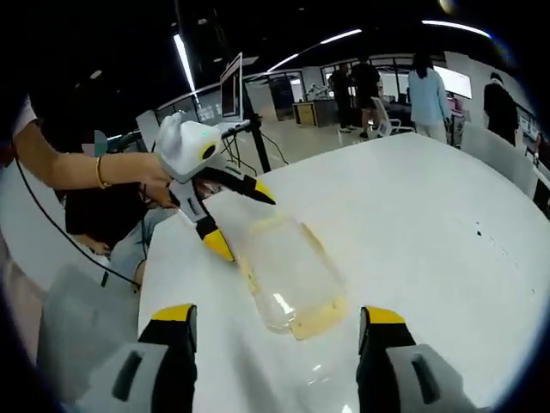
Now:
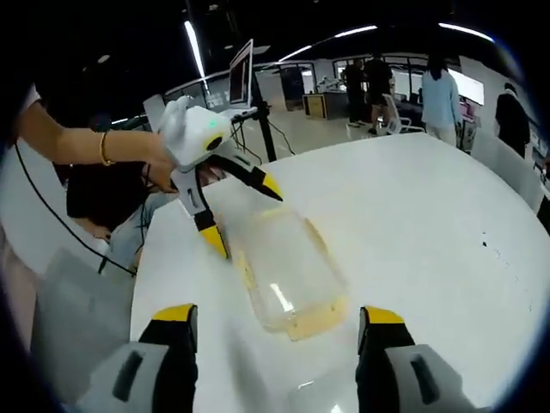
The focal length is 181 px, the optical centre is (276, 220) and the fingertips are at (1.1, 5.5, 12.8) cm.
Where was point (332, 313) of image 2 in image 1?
[335, 310]
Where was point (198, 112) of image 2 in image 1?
[192, 126]
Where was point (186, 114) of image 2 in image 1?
[180, 127]
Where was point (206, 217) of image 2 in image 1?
[208, 222]
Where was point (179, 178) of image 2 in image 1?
[178, 189]
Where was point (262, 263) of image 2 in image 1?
[264, 269]
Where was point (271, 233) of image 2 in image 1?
[270, 241]
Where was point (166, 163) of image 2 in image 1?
[162, 181]
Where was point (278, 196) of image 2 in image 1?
[272, 200]
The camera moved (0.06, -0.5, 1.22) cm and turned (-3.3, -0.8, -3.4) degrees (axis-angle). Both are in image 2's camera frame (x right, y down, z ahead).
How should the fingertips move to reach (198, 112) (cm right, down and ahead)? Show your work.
Same point in image 1: (192, 126)
Lens distortion: too large to triangulate
Depth by eye ≈ 16.2 cm
Right of the camera ≈ -8.7 cm
Down from the camera ≈ -12.1 cm
From the fingertips = (right, down, depth) - fingertips = (-8.7, -12.1, 16.2) - (1.1, 5.5, 12.8) = (-9.8, -17.6, 3.4) cm
Is that point where the fingertips would close? no
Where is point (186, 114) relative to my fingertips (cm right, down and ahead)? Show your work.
Same point in image 1: (180, 127)
Lens distortion: too large to triangulate
Depth by eye ≈ 15.4 cm
Right of the camera ≈ -9.9 cm
Down from the camera ≈ -11.6 cm
From the fingertips = (right, down, depth) - fingertips = (-9.9, -11.6, 15.4) - (1.1, 5.5, 12.8) = (-11.0, -17.1, 2.6) cm
Is that point where the fingertips would close? no
